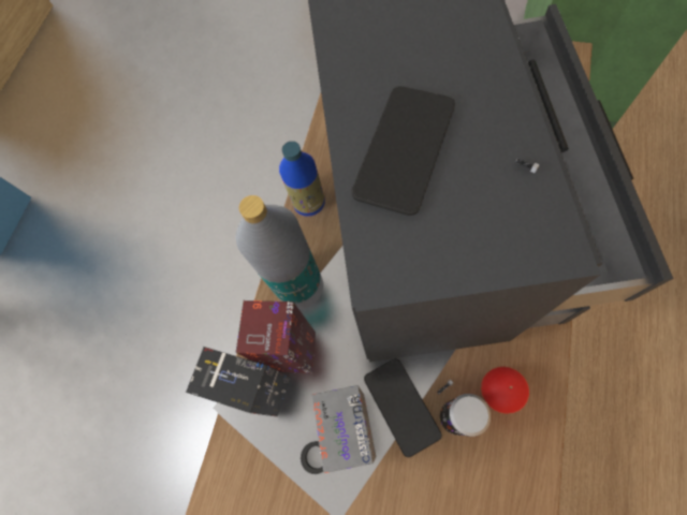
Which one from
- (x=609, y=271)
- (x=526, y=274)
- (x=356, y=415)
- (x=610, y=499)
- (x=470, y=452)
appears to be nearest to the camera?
(x=526, y=274)

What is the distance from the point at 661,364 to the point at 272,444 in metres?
0.660

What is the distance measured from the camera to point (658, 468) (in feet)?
2.311

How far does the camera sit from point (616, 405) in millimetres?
875

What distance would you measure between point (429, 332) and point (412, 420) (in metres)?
0.206

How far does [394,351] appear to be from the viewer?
0.688 meters

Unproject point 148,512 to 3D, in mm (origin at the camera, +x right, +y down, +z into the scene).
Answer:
(-571, 747, 1316)

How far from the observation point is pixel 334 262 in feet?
2.716

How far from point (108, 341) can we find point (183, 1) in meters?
1.577

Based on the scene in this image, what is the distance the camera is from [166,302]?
1.550 metres

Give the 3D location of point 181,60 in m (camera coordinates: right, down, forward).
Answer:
(-0.701, -0.855, 1.949)

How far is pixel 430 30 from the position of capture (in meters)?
0.559

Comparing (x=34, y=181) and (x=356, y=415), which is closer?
(x=356, y=415)

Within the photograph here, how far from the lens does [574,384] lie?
1102 millimetres

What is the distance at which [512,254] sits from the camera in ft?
1.459

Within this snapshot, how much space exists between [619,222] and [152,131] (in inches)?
68.42

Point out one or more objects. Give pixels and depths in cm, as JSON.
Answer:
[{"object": "phone", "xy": [404, 150], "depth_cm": 49.0}, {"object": "can", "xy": [465, 415], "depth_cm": 58.9}, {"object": "bottle", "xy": [302, 179], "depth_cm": 74.9}, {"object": "box", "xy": [238, 383], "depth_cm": 60.7}]

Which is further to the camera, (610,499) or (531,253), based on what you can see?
(610,499)
